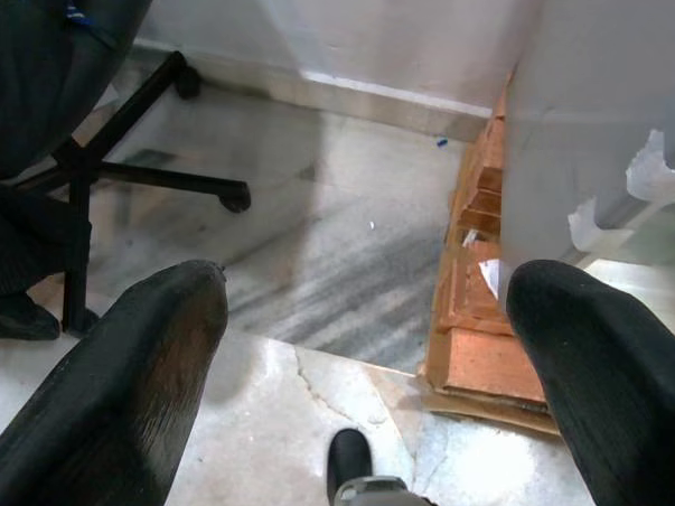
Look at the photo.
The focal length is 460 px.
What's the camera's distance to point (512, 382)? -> 656 millimeters
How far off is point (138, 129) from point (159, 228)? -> 230 millimeters
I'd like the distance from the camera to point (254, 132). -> 927 millimeters
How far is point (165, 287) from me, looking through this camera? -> 78 millimeters
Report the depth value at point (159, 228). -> 862 millimeters
